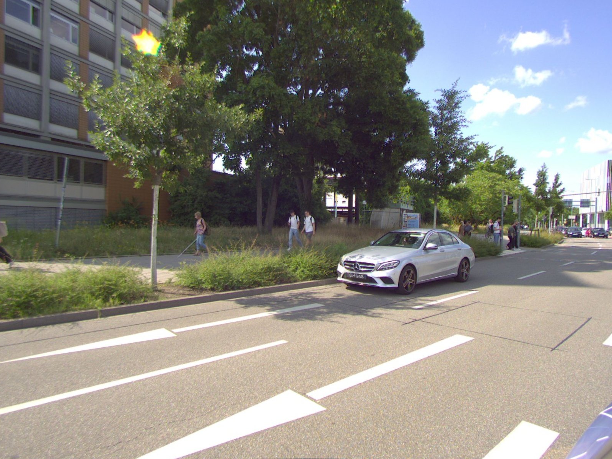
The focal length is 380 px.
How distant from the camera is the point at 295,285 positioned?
9.08 m

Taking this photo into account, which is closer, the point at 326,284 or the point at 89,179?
the point at 326,284

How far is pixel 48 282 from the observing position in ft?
20.6

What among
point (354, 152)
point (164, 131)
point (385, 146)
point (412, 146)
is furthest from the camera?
point (385, 146)

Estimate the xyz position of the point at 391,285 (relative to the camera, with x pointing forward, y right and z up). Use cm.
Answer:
(829, 188, -118)

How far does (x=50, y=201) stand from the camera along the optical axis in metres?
20.5

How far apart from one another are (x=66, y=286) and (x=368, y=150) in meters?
15.8

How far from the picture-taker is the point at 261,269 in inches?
353

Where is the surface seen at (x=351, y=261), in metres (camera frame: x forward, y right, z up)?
(8.94, 1.07, -0.73)

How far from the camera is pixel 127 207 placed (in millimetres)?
23153

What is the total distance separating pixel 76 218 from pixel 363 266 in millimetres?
19491

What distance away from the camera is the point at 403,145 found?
18.9 meters

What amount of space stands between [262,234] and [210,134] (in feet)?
42.2

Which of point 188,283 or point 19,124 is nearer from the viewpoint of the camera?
point 188,283

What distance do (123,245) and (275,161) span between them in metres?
7.05

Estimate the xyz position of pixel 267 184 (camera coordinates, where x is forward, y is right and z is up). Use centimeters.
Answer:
(3332, -340, 384)

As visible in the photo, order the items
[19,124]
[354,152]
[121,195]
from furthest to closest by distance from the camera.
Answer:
[19,124] → [121,195] → [354,152]

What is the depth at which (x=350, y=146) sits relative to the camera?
18604mm

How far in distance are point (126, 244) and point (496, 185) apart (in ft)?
156

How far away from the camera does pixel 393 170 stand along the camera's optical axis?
77.7 ft

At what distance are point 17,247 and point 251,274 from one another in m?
8.08

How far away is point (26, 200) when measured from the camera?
19.5 m

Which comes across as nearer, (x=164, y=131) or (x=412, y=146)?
(x=164, y=131)
